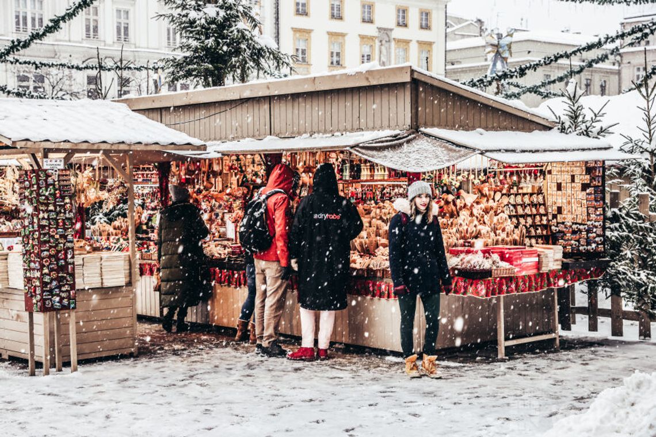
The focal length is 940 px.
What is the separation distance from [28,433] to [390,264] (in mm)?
3626

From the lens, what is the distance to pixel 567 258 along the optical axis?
1122cm

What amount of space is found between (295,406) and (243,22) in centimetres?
1547

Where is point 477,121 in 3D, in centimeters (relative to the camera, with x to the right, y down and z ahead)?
(176, -115, 1106)

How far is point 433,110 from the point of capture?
10492 millimetres

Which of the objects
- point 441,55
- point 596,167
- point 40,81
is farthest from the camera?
point 441,55

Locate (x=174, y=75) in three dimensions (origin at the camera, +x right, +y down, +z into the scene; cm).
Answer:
(-363, -340, 2220)

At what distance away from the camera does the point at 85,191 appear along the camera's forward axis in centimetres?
1271

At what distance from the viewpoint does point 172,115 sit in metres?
13.8

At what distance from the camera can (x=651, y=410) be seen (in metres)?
5.73

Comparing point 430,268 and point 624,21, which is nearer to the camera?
point 430,268

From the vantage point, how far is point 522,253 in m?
9.92

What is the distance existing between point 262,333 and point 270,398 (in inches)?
92.1

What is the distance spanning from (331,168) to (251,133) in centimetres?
285

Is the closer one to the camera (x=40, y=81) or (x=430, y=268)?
(x=430, y=268)

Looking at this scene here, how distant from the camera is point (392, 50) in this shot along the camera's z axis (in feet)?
196

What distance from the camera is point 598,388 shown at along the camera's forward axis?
27.3 feet

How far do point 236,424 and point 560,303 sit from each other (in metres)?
6.22

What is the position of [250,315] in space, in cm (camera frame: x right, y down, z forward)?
(-91, 114, 1097)

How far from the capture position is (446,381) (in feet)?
28.5

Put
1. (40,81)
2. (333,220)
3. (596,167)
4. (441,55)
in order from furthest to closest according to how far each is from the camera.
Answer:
(441,55), (40,81), (596,167), (333,220)

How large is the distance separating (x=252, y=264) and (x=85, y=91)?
33472 mm

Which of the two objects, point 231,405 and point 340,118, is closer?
point 231,405
